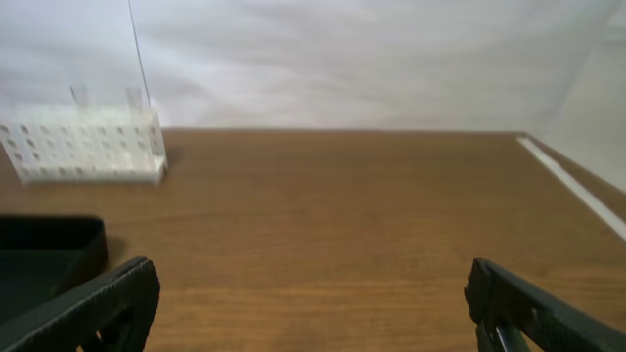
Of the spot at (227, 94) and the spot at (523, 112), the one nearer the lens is the spot at (227, 94).
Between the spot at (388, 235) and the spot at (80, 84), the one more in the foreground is the spot at (388, 235).
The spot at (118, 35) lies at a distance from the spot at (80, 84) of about 0.116 m.
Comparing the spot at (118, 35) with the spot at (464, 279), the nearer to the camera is the spot at (464, 279).
